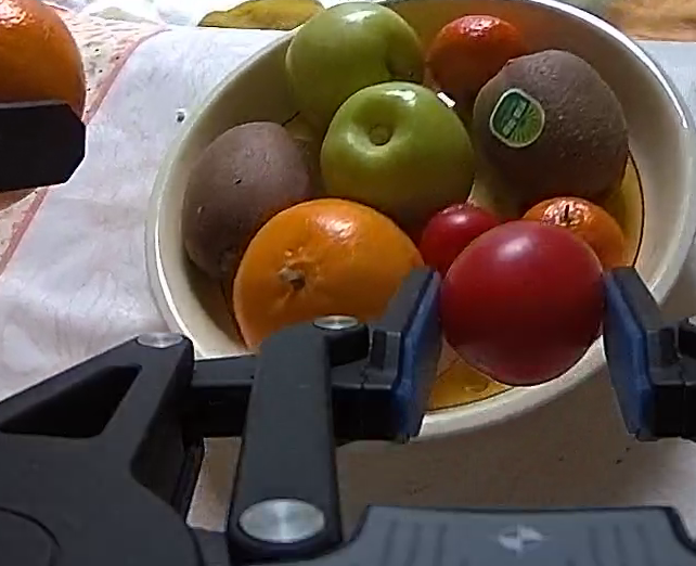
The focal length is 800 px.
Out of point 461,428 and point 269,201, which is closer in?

point 461,428

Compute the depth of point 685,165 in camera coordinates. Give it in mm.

250

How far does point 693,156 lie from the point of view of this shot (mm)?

250

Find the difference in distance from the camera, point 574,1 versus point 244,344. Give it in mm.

311

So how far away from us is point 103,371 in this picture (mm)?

93

